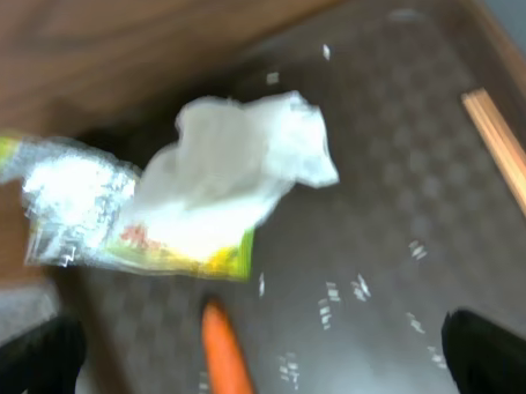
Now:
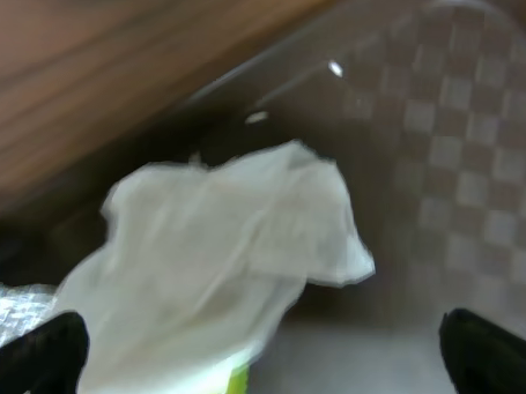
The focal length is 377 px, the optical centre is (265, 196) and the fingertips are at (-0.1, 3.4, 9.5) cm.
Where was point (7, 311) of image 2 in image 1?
[113, 176]
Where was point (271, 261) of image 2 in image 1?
[275, 168]
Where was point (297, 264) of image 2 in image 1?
[291, 171]
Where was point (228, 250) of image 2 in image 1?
[249, 154]
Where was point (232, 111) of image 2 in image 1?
[257, 70]
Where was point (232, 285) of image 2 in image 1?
[250, 176]
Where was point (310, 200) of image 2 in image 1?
[301, 130]
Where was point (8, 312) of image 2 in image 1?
[114, 177]
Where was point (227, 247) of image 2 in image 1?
[249, 152]
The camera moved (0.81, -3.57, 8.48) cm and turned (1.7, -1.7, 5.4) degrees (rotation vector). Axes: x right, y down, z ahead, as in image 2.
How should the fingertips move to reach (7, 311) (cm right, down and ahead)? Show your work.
Same point in image 1: (113, 176)
Lens distortion: small
Without the rotation = (113, 176) rotated by (-1.7, 1.7, -5.4) degrees = (125, 201)
Parallax in x = 125 − 7 = 118 px
Pixels from centre = 125 − 265 = -140 px
Depth = (focal length × move right − pixels from centre × move ahead) ÷ parallax = (377 × 0.81 − (-140) × 8.48) ÷ 118 = (305.37 − (-1187.2)) ÷ 118 = 1492.57 ÷ 118 = 12.6 cm
Right of the camera = (x − centre x) × depth ÷ focal length = (7 − 265) × 12.6 ÷ 377 = -8.6 cm
Down from the camera = (y − centre y) × depth ÷ focal length = (311 − 196) × 12.6 ÷ 377 = 3.8 cm
From the fingertips = (right, down, depth) − fingertips = (-8.6, 3.8, 12.6) − (-0.1, 3.4, 9.5) = (-8.5, 0.4, 3.1) cm
Would closing now pinch that exact spot? no
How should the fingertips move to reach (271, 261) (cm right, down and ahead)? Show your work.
Same point in image 1: (275, 168)
Lens distortion: small
Without the rotation = (275, 168) rotated by (-1.7, 1.7, -5.4) degrees = (284, 178)
Parallax in y = 178 − 261 = -83 px
Pixels from centre = 178 − 196 = -18 px
Depth = (focal length × move down − pixels from centre × move ahead) ÷ parallax = (377 × (-3.57) − (-18) × 8.48) ÷ (-83) = (-1345.89 − (-152.64)) ÷ (-83) = -1193.25 ÷ (-83) = 14.4 cm
Right of the camera = (x − centre x) × depth ÷ focal length = (271 − 265) × 14.4 ÷ 377 = 0.2 cm
Down from the camera = (y − centre y) × depth ÷ focal length = (261 − 196) × 14.4 ÷ 377 = 2.5 cm
From the fingertips = (right, down, depth) − fingertips = (0.2, 2.5, 14.4) − (-0.1, 3.4, 9.5) = (0.3, -0.9, 4.9) cm
Would closing now pinch that exact spot? no
